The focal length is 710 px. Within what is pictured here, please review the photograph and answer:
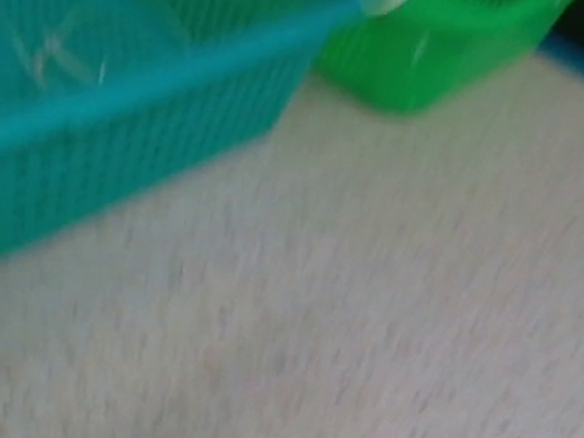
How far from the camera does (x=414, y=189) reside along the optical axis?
0.43 m

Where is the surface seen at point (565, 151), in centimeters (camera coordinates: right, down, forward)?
(19.2, -4.8, 49.1)

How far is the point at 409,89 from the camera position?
0.46 m

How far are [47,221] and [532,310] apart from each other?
9.99 inches

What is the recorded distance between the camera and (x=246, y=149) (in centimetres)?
42.8

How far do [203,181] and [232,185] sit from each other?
0.02 meters

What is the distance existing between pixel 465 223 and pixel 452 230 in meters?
0.01

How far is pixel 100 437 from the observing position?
0.28m

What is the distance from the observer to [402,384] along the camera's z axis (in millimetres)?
328

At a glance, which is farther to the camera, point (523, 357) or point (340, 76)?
point (340, 76)

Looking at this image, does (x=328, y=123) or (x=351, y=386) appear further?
(x=328, y=123)

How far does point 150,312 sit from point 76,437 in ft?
0.23

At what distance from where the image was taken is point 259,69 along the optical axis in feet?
1.17

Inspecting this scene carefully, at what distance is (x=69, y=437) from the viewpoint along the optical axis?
0.28 metres

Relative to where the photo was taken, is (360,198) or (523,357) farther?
(360,198)

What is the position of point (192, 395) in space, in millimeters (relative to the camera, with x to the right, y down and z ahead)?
(-43, 77, 304)

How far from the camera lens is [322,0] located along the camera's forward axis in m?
0.40

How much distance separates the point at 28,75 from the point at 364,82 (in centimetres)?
20.6

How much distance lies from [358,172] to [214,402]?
0.18 m

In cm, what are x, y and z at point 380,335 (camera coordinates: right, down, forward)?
(4.4, 5.8, 34.6)

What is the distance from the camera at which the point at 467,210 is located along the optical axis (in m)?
0.43

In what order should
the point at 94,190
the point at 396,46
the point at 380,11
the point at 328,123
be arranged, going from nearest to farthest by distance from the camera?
the point at 94,190 < the point at 380,11 < the point at 396,46 < the point at 328,123

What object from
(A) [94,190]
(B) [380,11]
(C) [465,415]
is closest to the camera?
(C) [465,415]
